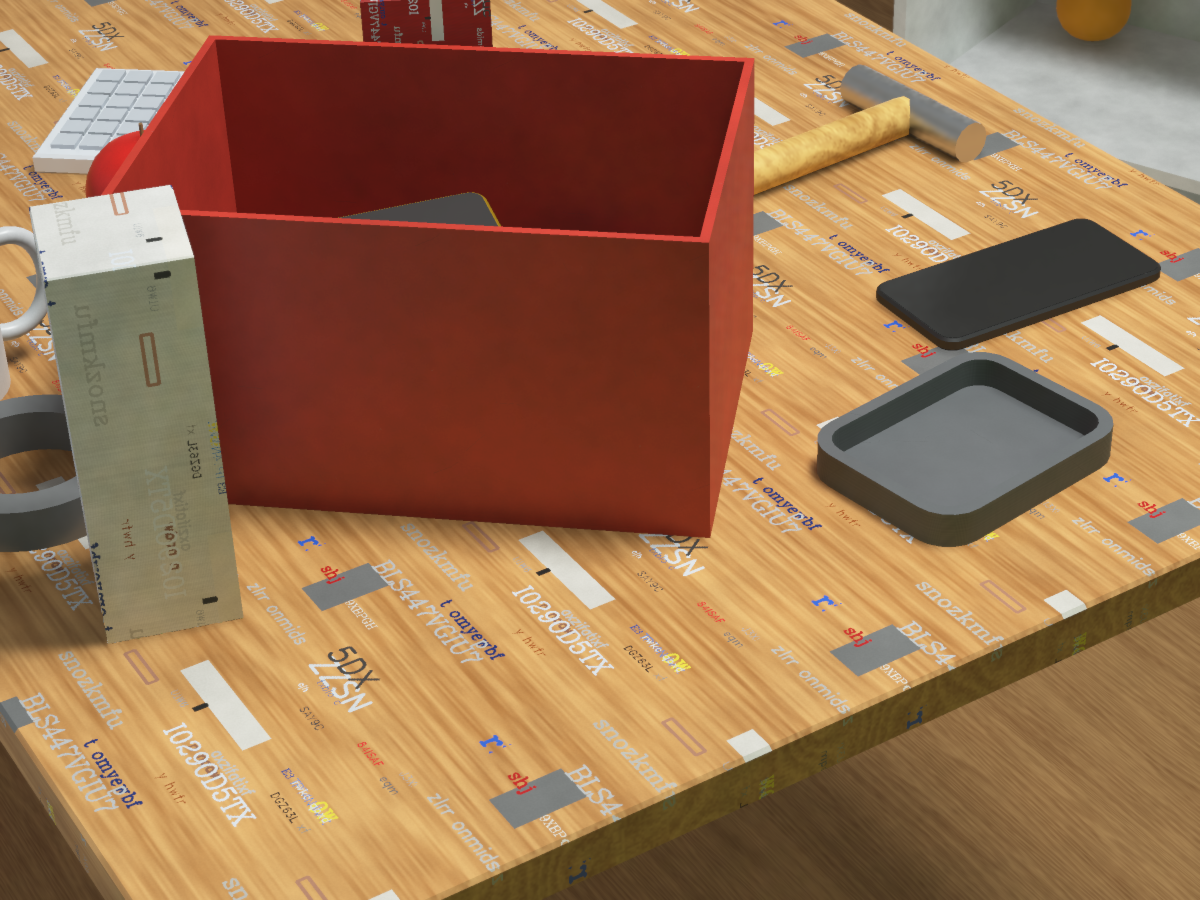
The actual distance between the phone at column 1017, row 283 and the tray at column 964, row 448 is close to 0.17 meters.
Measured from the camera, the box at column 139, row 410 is 1.13 meters away.
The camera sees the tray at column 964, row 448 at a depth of 1.31 meters.
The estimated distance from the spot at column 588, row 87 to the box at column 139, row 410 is 0.34 meters.
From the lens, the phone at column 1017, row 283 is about 1.43 meters away.
